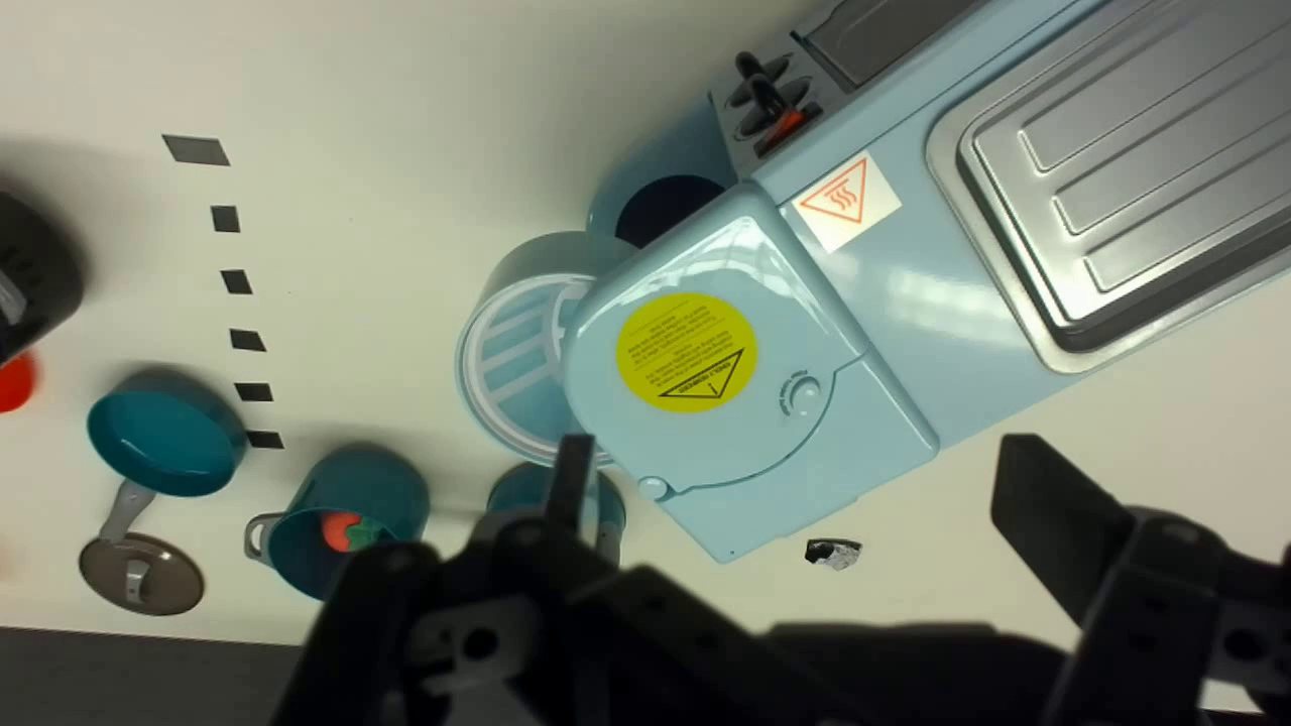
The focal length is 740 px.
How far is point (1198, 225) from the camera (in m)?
0.317
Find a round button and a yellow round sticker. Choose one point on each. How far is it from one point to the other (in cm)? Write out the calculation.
Round button: at (804, 394), depth ≈ 35.0 cm
Yellow round sticker: at (688, 344), depth ≈ 33.7 cm
Difference in the image plane ≈ 6.0 cm
Depth difference = 35.0 - 33.7 = 1.3 cm
Distance = sqrt(difference in the image plane^2 + depth difference^2) = sqrt(6.0^2 + 1.3^2) = 6.1 cm
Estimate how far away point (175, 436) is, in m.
0.620
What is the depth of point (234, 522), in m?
0.690
